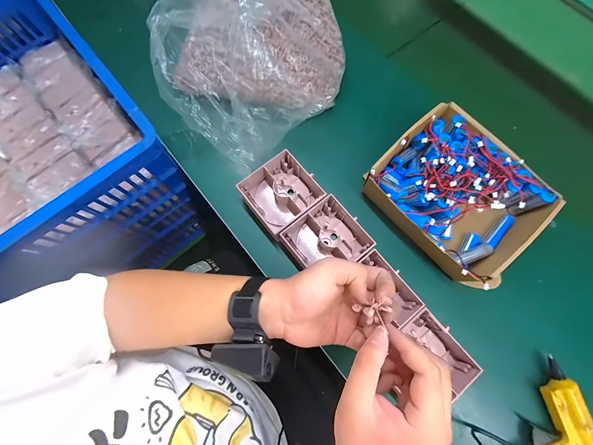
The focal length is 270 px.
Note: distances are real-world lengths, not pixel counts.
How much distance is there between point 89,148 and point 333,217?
1.576ft

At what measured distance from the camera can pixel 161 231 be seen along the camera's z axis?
0.639 metres

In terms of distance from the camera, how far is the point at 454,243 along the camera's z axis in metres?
0.431

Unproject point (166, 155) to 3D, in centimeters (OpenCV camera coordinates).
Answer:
(-22.3, -11.5, 46.6)

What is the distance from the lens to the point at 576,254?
420mm

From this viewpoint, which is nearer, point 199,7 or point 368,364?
point 368,364

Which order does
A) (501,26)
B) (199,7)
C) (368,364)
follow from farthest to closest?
(501,26) > (199,7) > (368,364)

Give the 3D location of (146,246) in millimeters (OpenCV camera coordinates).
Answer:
(-352, 56, 636)

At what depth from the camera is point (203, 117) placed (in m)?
0.450

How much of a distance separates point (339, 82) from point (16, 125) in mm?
639

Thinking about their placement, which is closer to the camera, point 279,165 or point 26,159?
point 279,165

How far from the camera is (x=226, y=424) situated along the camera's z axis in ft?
1.126

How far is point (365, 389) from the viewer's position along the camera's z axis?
23.8cm

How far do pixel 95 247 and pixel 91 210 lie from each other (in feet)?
0.327

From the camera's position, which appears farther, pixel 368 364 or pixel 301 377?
pixel 301 377

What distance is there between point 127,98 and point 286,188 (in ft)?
0.919

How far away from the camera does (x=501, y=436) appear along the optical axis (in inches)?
14.38

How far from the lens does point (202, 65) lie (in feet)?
1.506

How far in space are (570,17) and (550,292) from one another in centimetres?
67.2

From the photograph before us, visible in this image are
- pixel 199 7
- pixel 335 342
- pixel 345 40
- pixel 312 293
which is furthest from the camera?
pixel 345 40

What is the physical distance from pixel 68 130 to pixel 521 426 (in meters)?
0.891

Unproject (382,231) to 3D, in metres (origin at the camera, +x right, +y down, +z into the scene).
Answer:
(0.152, 0.016, 0.479)

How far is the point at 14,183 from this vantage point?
1.681 feet
